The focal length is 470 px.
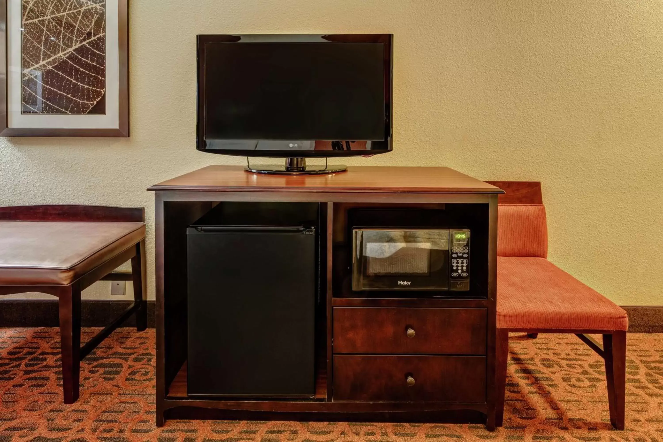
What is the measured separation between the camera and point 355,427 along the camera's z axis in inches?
57.0

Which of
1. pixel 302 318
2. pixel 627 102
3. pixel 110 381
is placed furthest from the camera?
pixel 627 102

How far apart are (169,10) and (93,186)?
819 mm

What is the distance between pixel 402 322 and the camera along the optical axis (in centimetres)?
142

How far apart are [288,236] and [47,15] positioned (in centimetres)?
148

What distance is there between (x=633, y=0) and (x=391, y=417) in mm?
1897

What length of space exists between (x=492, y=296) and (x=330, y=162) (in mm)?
973

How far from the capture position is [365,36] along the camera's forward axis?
5.53ft

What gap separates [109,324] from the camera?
1834 millimetres

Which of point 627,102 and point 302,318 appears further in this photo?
point 627,102

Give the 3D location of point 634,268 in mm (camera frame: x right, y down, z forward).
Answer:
(1348, 210, 2078)

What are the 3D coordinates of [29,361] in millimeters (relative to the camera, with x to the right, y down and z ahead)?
(-1166, 541, 1808)

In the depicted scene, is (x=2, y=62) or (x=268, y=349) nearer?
(x=268, y=349)

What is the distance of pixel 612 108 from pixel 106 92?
2.13m

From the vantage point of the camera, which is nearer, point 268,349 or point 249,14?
point 268,349

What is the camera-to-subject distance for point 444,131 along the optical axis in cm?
200

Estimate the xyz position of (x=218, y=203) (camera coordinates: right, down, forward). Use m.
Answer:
(-0.45, -0.07, 1.86)

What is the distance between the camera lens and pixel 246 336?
1417 millimetres

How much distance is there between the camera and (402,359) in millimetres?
1426

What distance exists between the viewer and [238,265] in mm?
1391

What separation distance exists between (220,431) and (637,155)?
197 cm

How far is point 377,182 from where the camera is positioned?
4.77ft

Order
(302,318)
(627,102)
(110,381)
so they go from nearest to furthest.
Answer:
(302,318)
(110,381)
(627,102)
